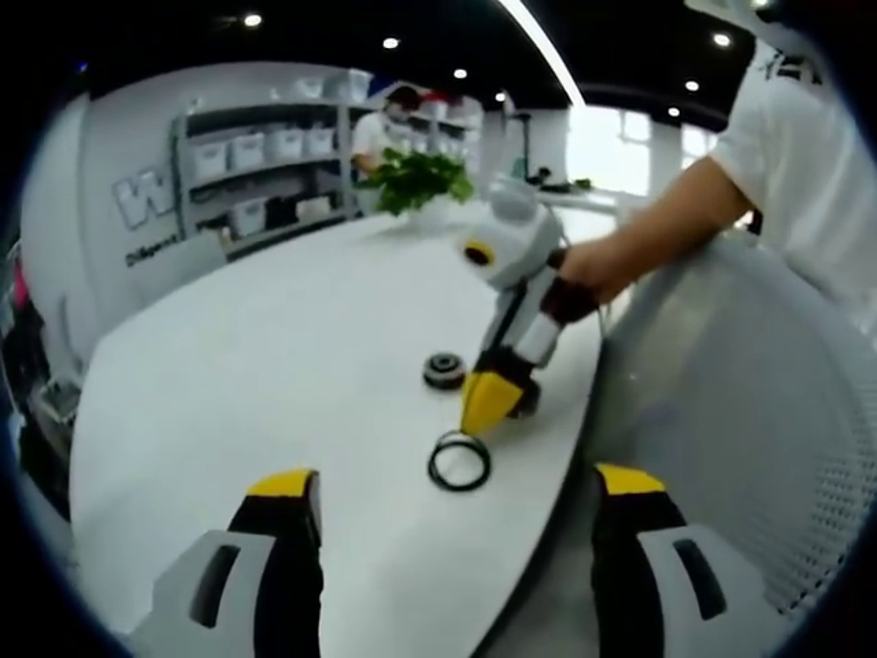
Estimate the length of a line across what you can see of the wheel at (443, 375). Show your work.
Physical size ≈ 3.7 cm
Edges: (443, 352), (443, 390)
Size in pixels = 390 − 352 = 38 px
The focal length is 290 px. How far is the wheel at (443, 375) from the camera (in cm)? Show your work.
Distance = focal length × physical size ÷ size in pixels = 290 × 3.7 ÷ 38 = 28.2 cm
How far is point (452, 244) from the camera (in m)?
0.770
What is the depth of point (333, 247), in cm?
84.3
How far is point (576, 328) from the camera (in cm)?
37.1
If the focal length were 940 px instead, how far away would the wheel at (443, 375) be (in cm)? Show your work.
Distance = focal length × physical size ÷ size in pixels = 940 × 3.7 ÷ 38 = 91.5 cm
